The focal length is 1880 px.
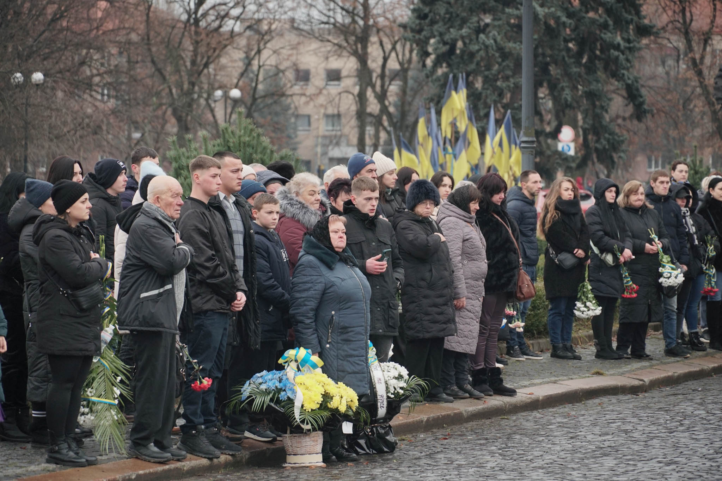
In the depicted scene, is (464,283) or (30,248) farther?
(464,283)

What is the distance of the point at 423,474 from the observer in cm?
1242

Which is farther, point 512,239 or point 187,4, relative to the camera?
point 187,4

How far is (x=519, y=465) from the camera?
1286 centimetres

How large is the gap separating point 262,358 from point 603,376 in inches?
251

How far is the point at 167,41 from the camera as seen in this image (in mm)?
67619

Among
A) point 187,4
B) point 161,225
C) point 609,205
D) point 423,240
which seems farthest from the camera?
point 187,4

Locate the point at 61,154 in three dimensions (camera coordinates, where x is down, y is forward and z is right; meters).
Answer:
(-1.99, 43.60, -6.93)

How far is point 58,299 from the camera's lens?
1201 centimetres

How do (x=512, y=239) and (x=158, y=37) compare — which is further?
(x=158, y=37)

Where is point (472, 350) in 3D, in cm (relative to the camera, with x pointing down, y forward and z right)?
(100, 1705, 101)

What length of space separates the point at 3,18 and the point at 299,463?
29.3 meters

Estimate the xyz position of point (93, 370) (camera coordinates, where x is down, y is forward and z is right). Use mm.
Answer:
(873, 12649, -1795)

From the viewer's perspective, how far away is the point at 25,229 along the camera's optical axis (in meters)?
13.2

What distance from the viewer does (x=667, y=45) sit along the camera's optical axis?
72205mm

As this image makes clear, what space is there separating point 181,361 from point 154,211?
1.07 metres

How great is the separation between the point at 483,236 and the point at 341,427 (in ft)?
16.0

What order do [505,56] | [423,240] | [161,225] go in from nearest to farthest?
[161,225]
[423,240]
[505,56]

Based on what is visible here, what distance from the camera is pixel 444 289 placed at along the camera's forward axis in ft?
53.5

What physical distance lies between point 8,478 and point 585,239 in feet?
35.7

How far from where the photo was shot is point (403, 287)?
16375 millimetres

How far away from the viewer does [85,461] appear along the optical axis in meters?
12.0

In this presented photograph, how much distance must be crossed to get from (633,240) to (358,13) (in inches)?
2047
